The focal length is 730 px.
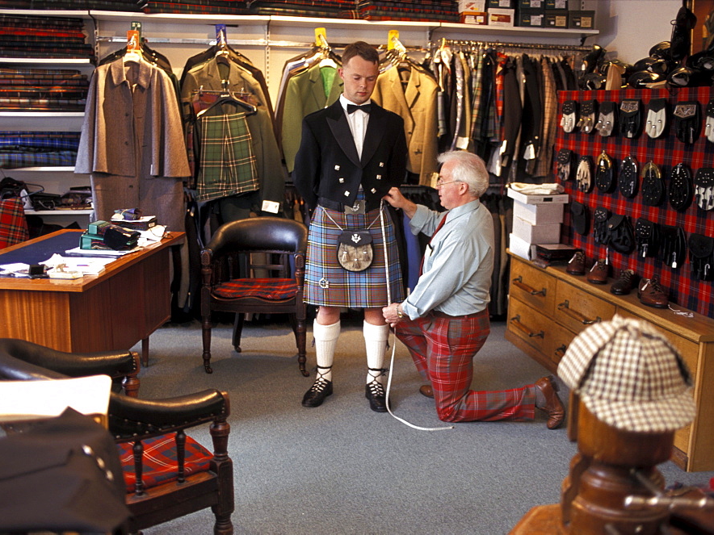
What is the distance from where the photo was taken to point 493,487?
9.34 ft

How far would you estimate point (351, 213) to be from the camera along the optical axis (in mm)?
3559

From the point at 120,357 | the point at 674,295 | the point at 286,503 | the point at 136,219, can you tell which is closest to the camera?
the point at 120,357

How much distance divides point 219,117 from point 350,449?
2.62 m

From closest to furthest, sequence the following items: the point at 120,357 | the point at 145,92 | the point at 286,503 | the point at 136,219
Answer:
the point at 120,357 < the point at 286,503 < the point at 136,219 < the point at 145,92

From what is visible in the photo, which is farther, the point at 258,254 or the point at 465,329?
the point at 258,254

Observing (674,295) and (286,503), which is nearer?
(286,503)

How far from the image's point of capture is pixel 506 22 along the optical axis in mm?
5362

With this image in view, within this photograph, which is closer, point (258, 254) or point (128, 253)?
point (128, 253)

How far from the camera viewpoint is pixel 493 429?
3.39m

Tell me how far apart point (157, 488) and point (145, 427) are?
9.4 inches

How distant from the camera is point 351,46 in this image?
3360 mm

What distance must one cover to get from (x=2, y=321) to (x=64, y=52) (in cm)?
257

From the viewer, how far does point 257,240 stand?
439 cm

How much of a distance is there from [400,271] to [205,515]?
1.58m

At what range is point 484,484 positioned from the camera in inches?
113

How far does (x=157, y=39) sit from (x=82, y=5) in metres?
0.53

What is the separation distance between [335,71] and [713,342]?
309cm

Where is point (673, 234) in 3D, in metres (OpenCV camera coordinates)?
(1.44, -0.15, 3.32)

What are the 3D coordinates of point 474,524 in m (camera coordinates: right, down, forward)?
(0.41, 0.91, 2.57)

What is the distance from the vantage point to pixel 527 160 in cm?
524

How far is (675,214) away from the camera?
3.32 metres

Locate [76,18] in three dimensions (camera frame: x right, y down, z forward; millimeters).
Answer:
(-1878, -1670, 4907)
